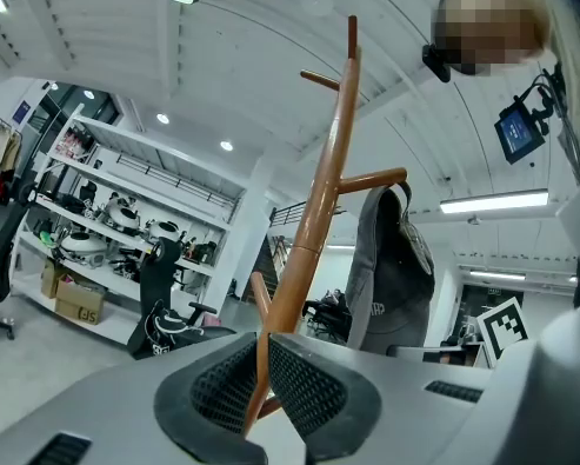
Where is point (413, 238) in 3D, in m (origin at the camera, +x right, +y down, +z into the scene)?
(0.178, 0.006, 0.238)

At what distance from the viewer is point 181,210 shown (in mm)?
1319

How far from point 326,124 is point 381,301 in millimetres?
2133

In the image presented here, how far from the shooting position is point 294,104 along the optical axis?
68.42 inches

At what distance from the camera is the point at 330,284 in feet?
16.66

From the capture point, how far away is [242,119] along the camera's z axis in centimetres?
215.0

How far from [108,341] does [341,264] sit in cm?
517.0

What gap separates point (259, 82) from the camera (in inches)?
60.96

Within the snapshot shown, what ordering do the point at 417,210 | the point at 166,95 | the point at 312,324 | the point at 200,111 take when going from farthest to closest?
the point at 312,324, the point at 417,210, the point at 200,111, the point at 166,95

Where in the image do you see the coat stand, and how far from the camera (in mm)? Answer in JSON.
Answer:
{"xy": [319, 191], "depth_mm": 195}

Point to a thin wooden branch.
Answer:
[264, 343]

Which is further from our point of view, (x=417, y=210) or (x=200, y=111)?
(x=417, y=210)

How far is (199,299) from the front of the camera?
174.9 centimetres

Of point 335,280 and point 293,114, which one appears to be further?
point 335,280

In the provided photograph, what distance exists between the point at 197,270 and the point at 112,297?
54.65 inches

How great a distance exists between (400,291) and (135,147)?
216.4 cm

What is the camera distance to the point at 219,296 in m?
1.79

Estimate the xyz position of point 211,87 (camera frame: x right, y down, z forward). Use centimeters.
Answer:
(-84.3, -172.2, 165.6)

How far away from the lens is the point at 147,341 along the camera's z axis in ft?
2.40
